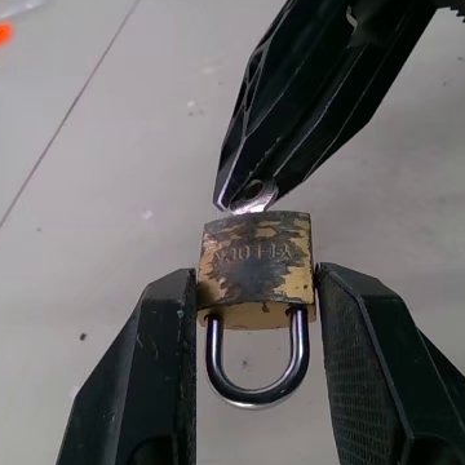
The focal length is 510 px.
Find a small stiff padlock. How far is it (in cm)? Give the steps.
Pixel: (255, 280)
Edge pixels: (251, 214), (262, 407)
Apparent span = sqrt((262 - 251)**2 + (407 - 214)**2) = 193 px
Actual span ~ 3.8 cm
Depth = focal length * actual span / apparent span = 510 * 3.8 / 193 = 10.0 cm
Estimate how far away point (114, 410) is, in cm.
6.3
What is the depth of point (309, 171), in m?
0.126
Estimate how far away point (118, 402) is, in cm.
6.4
